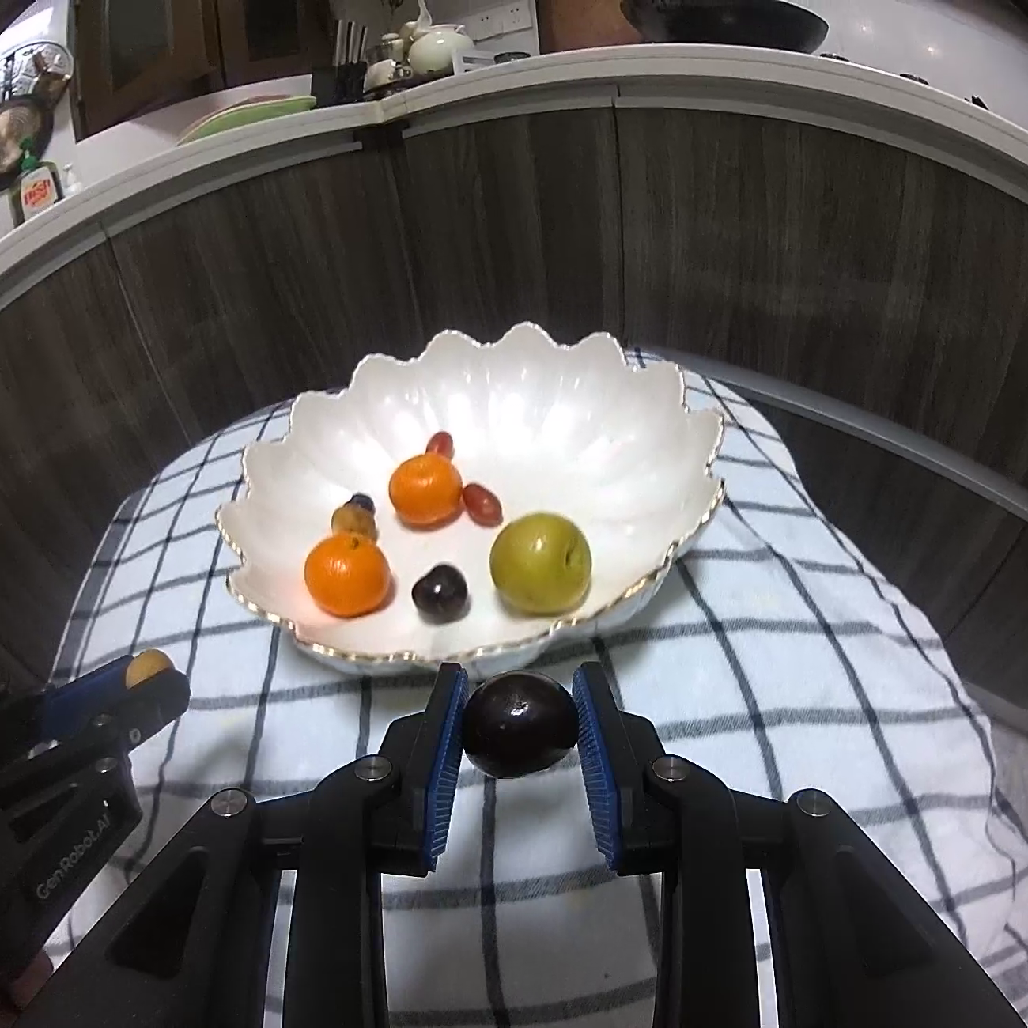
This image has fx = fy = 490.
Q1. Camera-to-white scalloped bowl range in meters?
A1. 0.339 meters

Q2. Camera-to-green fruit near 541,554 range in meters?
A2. 0.217 meters

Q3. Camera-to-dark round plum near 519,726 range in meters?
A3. 0.104 meters

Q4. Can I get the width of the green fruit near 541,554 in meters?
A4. 0.047 meters

